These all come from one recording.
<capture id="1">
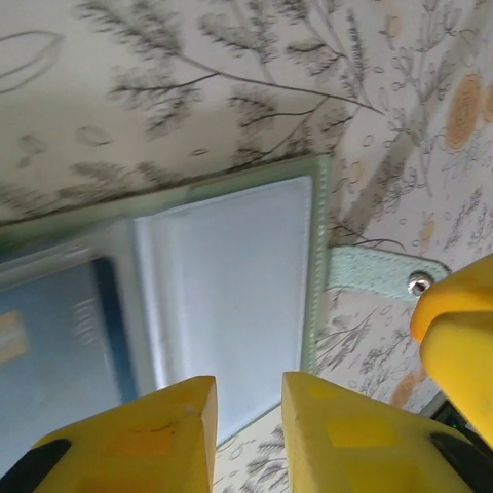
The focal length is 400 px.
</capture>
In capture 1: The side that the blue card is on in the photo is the left.
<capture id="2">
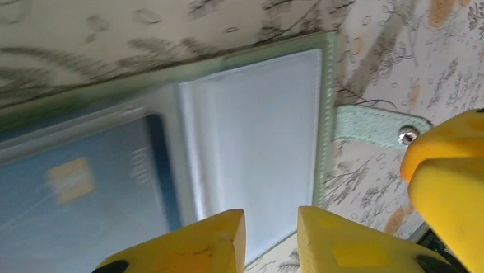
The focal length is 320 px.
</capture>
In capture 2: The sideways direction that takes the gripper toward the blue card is left.
